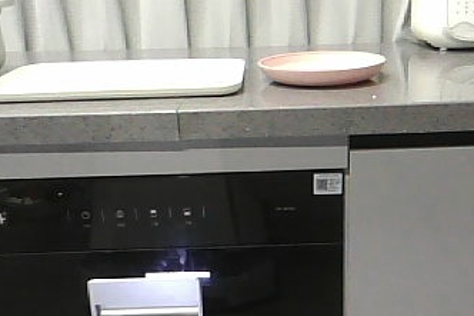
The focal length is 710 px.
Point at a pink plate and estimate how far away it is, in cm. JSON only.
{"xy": [350, 72], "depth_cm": 102.6}
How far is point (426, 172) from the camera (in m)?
0.98
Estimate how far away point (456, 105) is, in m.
0.93
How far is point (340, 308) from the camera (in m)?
1.07
